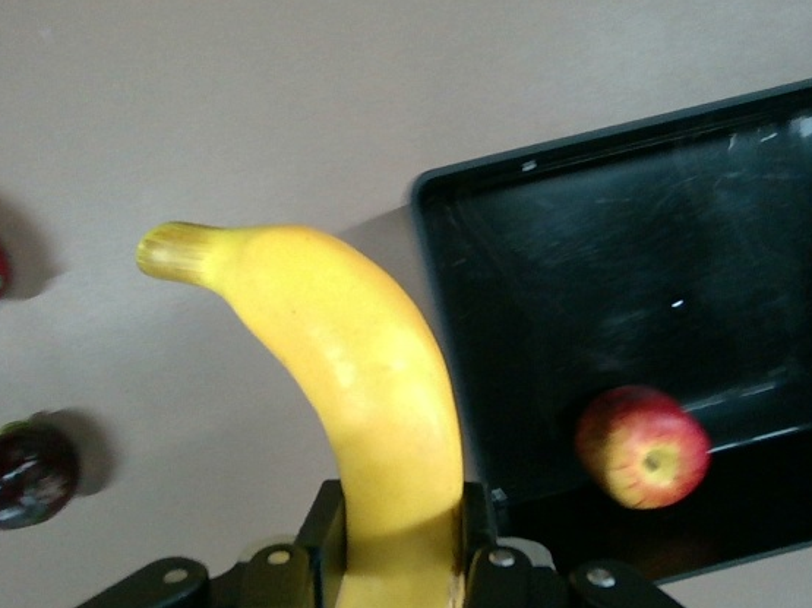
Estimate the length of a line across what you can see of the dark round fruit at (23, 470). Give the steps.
Actual size ≈ 6.4 cm
Edge pixels: (23, 421), (23, 528)
Apparent size = 528 − 421 = 107 px
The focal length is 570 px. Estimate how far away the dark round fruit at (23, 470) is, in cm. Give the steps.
Depth = focal length × actual size / apparent size = 570 × 6.4 / 107 = 34.1 cm
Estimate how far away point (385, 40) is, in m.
0.339
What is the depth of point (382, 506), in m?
0.140
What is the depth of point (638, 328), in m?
0.383
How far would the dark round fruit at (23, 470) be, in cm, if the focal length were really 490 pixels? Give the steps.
Depth = focal length × actual size / apparent size = 490 × 6.4 / 107 = 29.3 cm
